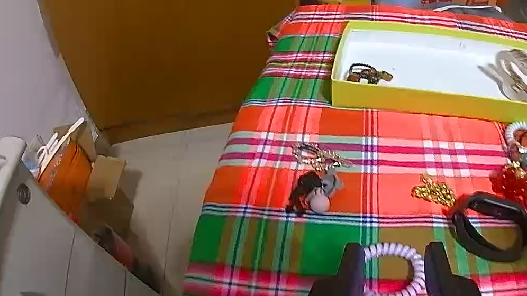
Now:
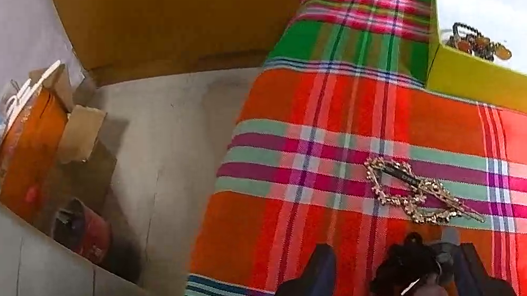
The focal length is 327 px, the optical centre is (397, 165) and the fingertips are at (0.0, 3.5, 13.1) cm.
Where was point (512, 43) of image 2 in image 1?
[400, 69]
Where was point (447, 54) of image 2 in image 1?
[341, 85]
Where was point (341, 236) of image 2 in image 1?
[278, 179]
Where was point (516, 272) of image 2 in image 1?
[376, 193]
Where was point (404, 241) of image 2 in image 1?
[306, 175]
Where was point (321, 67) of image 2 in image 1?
[273, 102]
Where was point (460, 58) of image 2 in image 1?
[350, 85]
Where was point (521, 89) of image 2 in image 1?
[396, 97]
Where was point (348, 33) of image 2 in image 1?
[290, 81]
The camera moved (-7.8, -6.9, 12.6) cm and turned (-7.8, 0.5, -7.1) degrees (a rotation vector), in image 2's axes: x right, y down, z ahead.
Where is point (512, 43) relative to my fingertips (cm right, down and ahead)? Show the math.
Same point in image 1: (400, 69)
Lens distortion: too large to triangulate
Estimated depth: about 24.7 cm
Right of the camera: about 9.6 cm
Down from the camera: about -10.2 cm
From the fingertips = (right, down, depth) - fingertips = (9.6, -10.2, 24.7) - (0.0, 3.5, 13.1) = (9.6, -13.7, 11.6) cm
Between the fingers? no
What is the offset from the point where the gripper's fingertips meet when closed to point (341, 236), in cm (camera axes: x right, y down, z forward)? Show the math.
Same point in image 1: (278, 179)
Lens distortion: small
Corrected for the turn = (278, 179) rotated by (7.8, -0.5, 7.1) degrees = (276, 119)
Shift in y = 119 - 236 = -117 px
Pixels from centre = 119 - 165 = -46 px
Depth = (focal length * move down - pixels from centre * move ahead) / shift = (327 * (-6.9) - (-46) * 12.6) / (-117) = (-2256.3 - (-579.6)) / (-117) = -1676.7 / (-117) = 14.3 cm
Right of the camera: about -2.6 cm
Down from the camera: about 3.2 cm
From the fingertips = (right, down, depth) - fingertips = (-2.6, 3.2, 14.3) - (0.0, 3.5, 13.1) = (-2.6, -0.3, 1.2) cm
Between the fingers? maybe
